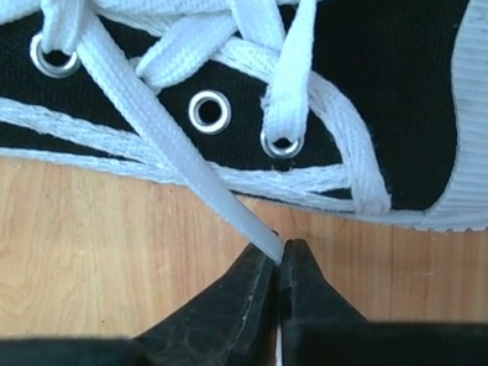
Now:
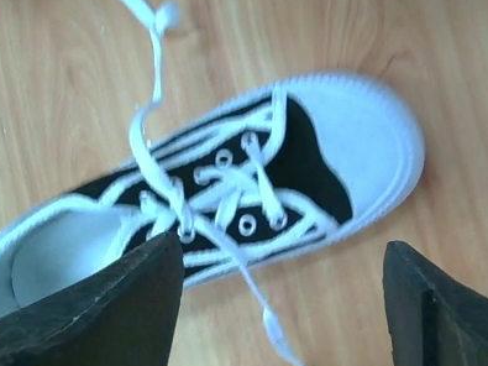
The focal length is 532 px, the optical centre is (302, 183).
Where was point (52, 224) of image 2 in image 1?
out of view
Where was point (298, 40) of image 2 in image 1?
out of view
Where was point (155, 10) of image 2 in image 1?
out of view
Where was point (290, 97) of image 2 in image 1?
out of view
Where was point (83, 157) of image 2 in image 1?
out of view
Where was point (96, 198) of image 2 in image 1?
out of view
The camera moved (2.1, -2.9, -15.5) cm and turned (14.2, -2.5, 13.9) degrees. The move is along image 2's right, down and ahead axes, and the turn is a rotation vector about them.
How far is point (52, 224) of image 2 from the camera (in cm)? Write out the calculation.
Match in image 1: out of view, so can't triangulate
Depth: about 25.9 cm
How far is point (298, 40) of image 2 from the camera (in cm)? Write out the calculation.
Match in image 1: out of view, so can't triangulate
Depth: about 31.3 cm
